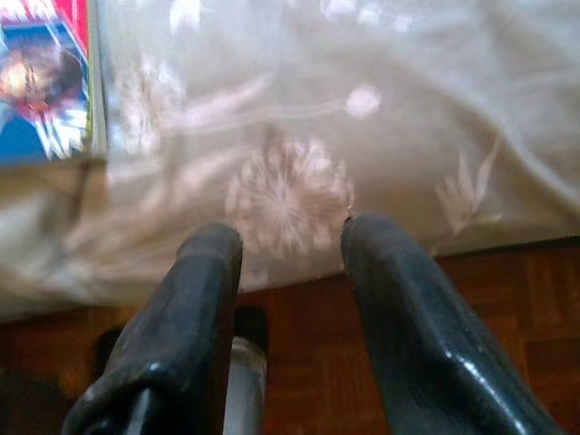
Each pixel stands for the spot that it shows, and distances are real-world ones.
What distance separates the spot at <222, 360> from the spot at <117, 212>? No need to be exact. -> roughly 191 mm
What distance separates the spot at <112, 135> from the spot at <341, 42>? No need to be exact. -> roughly 152 mm
What distance separates the spot at <571, 35> from the spot at <56, 198>? No need to be exact. -> roughly 337 mm
What depth does the camera see the spot at <341, 42> at? No need to be exact. -> roughly 226 mm
Distance from camera to the spot at <56, 198>: does it exceed 500 mm? -> no
Depth reading at the spot at <222, 360>? No need to be exact. -> roughly 66 mm
